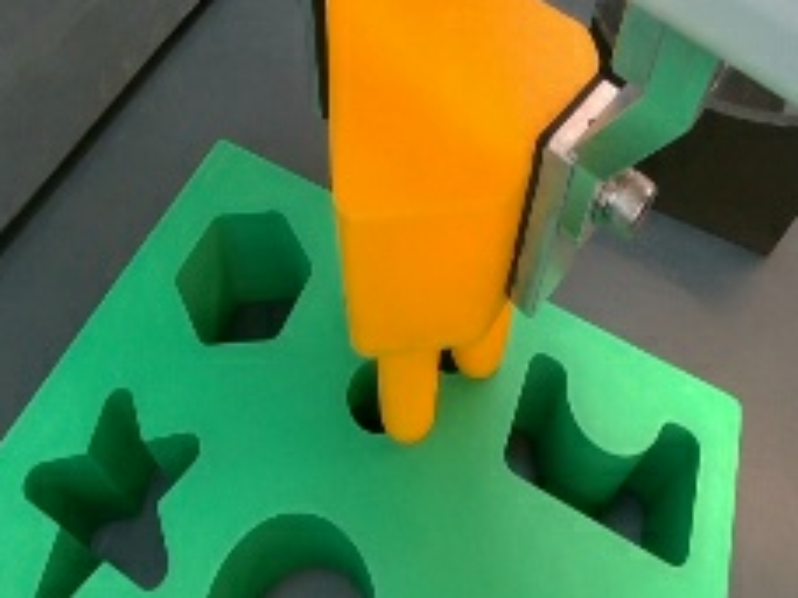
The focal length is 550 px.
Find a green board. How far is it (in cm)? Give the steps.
Position in the image: (222, 375)
Endpoints: (8, 435), (736, 435)
Apparent size = 736 - 8 = 728 px
Physical size ≈ 25.3 cm
Depth = focal length · physical size / apparent size = 550 · 25.3 / 728 = 19.1 cm
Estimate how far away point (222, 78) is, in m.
0.35
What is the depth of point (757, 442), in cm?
24.4
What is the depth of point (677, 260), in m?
0.29
